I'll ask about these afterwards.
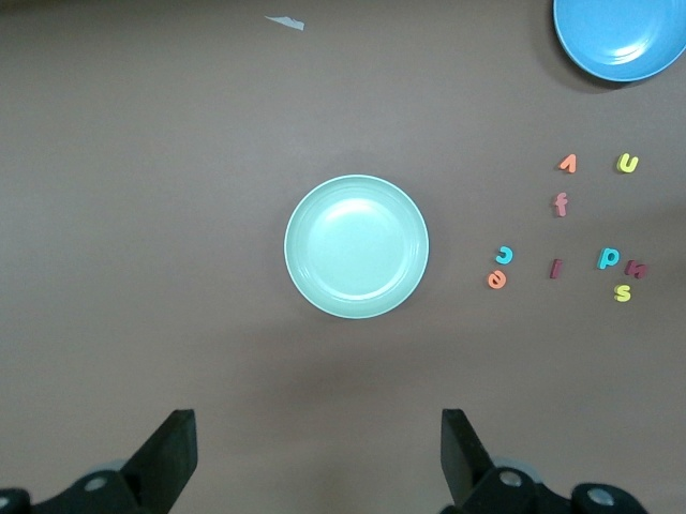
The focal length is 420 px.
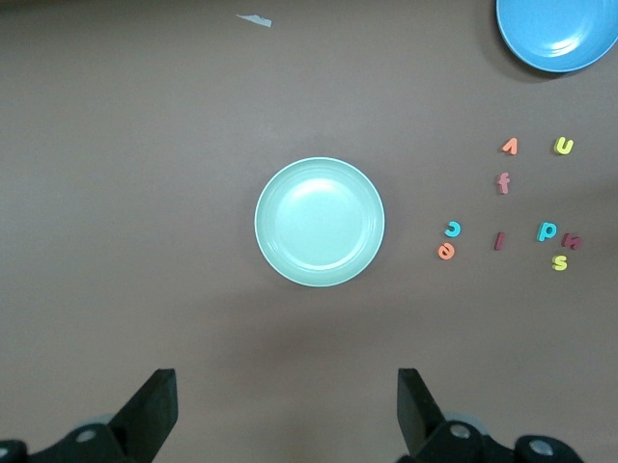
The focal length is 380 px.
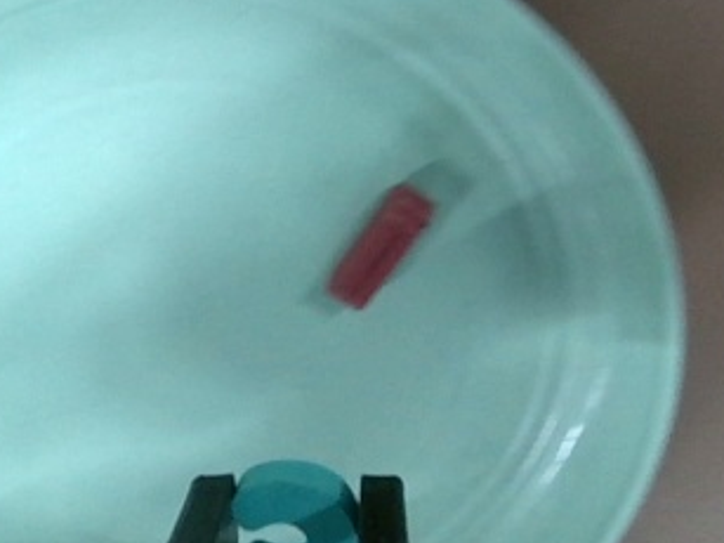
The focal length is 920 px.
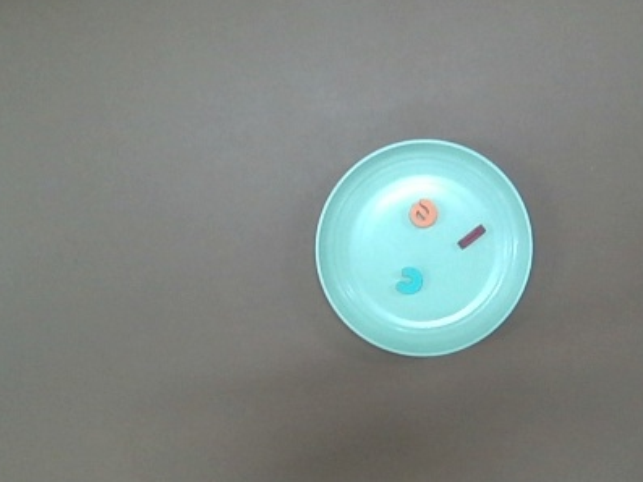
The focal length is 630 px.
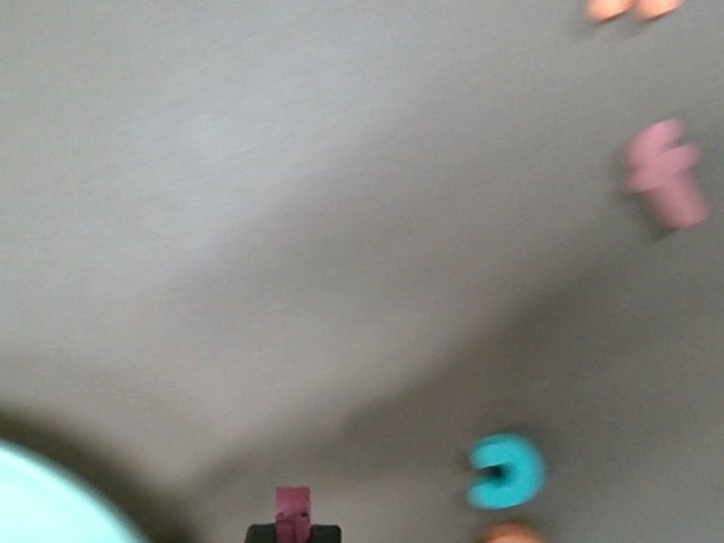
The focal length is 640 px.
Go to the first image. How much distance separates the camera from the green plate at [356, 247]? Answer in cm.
58.8
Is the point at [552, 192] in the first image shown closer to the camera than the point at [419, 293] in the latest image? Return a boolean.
false
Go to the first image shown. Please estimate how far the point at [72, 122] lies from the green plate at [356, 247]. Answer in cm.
42.8
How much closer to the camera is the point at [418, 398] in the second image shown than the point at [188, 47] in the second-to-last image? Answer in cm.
47.3
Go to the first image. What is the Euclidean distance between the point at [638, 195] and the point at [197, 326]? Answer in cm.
66.4
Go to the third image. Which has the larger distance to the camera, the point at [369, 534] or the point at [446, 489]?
point at [446, 489]
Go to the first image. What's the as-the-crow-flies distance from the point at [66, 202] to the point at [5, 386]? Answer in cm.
28.7
